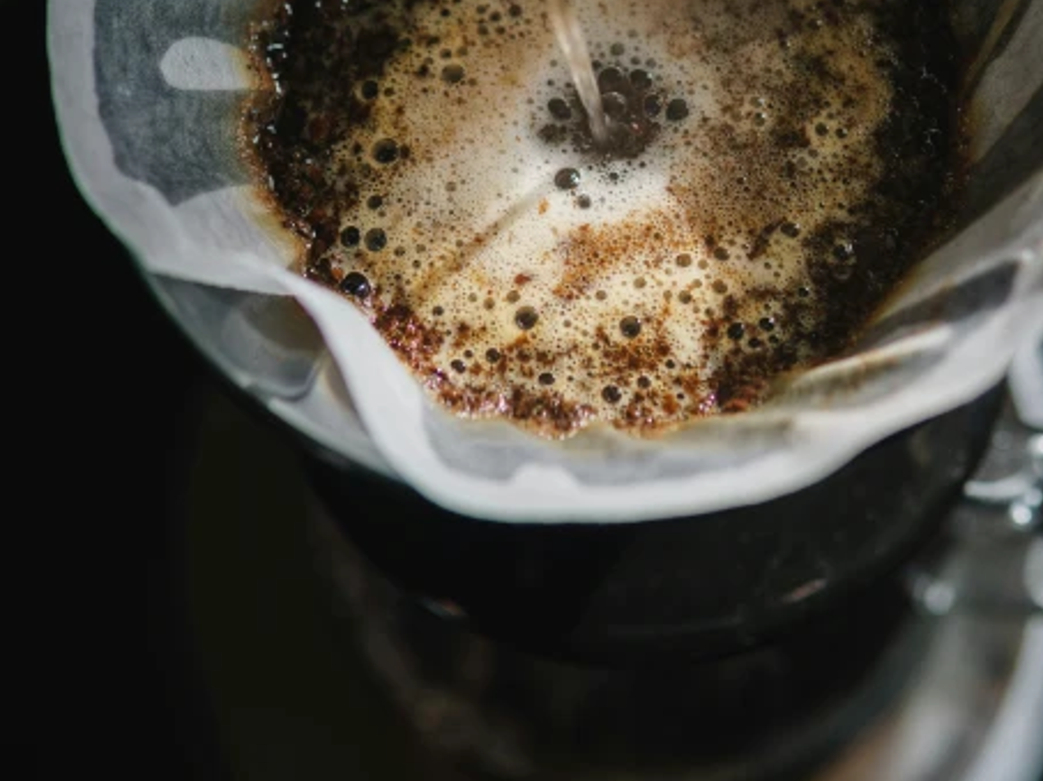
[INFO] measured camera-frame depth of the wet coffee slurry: 34.5 centimetres
